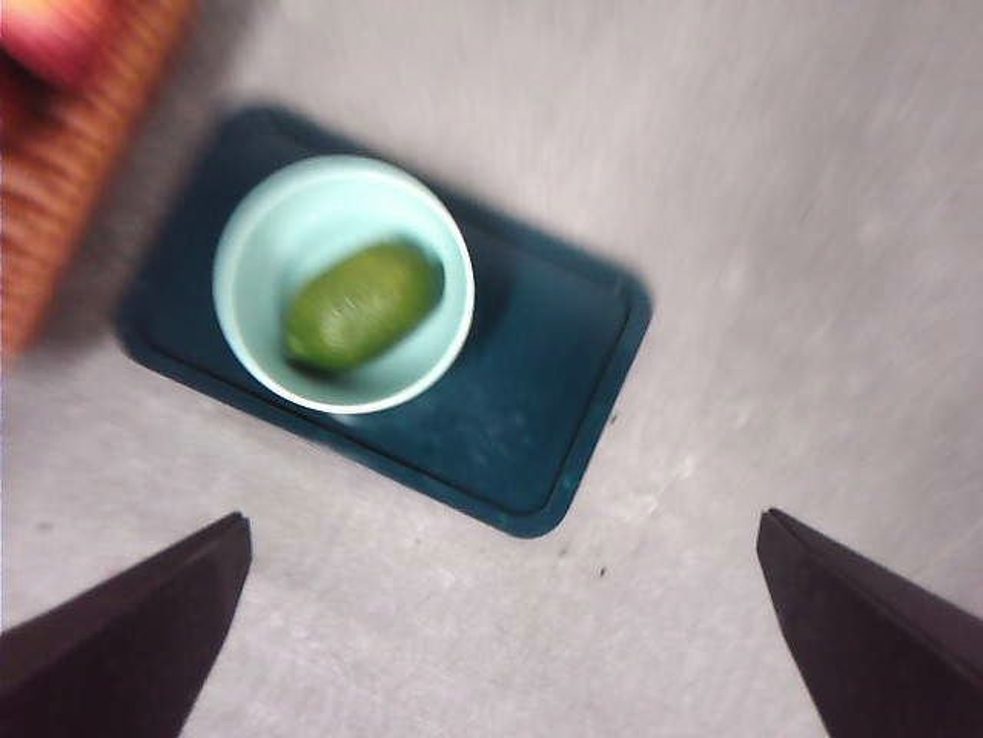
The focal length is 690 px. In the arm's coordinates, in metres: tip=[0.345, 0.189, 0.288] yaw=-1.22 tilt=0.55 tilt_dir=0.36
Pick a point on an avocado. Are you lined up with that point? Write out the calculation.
Avocado: pixel (363, 305)
Going straight down, the gripper lands at: (504, 506)
Error right in the image ≈ -0.069 m
Error up in the image ≈ 0.096 m
Image right, in the arm's axes = (cos(yaw), sin(yaw)) = (cos(-1.22), sin(-1.22)) = (0.344, -0.939)
Image up, in the arm's axes = (-sin(yaw), cos(yaw)) = (0.939, 0.344)
Move = error right × image right + error up × image up = -0.069 × (0.344, -0.939) + 0.096 × (0.939, 0.344) = (0.066, 0.098) m
Goal = tip + move = (0.345, 0.189) + (0.066, 0.098) = (0.411, 0.287) m
Length of the move = √(0.066² + 0.098²) = 0.118 m
Lined up (within 0.02 m)? 0.118 ≥ 0.02, so no
